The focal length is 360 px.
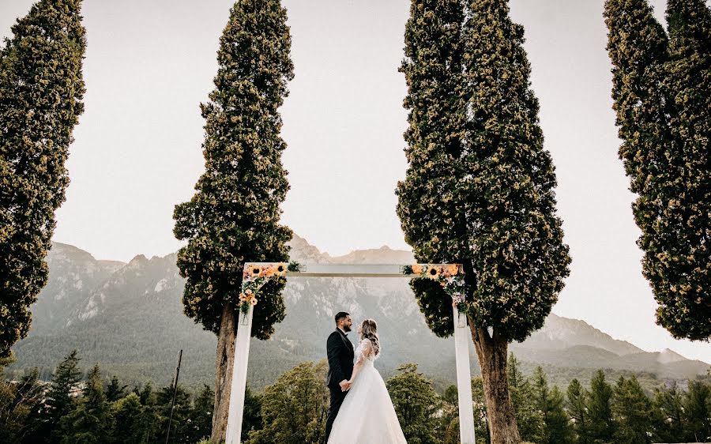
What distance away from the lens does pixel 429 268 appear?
844 cm

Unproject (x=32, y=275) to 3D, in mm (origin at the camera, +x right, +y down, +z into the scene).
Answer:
(-8597, 1421, 9641)

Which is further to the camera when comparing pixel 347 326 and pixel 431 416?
pixel 431 416

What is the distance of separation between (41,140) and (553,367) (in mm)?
82213

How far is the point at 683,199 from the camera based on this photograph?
851 centimetres

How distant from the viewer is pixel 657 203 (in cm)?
889

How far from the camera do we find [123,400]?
3525 centimetres

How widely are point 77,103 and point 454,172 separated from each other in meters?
12.1

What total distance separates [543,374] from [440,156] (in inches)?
1436

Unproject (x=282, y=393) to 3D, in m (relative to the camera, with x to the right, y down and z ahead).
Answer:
(-5.61, 13.20, 27.80)

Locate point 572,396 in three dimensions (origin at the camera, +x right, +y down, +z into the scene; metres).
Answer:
(21.84, 17.54, 36.44)

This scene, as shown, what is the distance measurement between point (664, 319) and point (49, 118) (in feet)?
56.3

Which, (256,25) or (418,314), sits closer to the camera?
(256,25)

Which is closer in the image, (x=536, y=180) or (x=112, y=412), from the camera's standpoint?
(x=536, y=180)

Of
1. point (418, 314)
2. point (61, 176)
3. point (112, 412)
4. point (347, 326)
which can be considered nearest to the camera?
point (347, 326)

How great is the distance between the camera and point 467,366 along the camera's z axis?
7645 mm

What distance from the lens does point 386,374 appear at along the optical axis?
184ft

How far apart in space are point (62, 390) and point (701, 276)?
47770mm

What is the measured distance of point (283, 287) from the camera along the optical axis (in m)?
11.0

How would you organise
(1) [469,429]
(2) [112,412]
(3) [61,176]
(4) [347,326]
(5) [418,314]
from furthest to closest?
(5) [418,314], (2) [112,412], (3) [61,176], (1) [469,429], (4) [347,326]

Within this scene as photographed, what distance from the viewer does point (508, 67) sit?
33.3 feet

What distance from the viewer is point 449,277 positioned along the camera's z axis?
8383 millimetres

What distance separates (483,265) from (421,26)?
27.1ft
